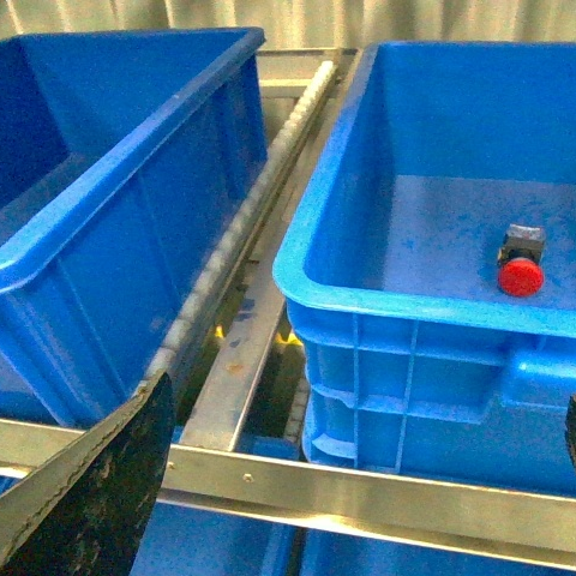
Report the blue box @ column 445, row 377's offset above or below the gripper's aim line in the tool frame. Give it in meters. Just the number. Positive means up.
-0.077
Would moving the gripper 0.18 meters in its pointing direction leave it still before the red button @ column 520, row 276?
Yes.
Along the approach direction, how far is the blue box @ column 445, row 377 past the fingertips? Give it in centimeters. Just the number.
9.9
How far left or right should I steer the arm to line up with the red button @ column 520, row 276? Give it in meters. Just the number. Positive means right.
+0.167
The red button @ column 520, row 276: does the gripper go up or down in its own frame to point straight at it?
down
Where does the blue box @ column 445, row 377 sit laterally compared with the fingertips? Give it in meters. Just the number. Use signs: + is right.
+0.046
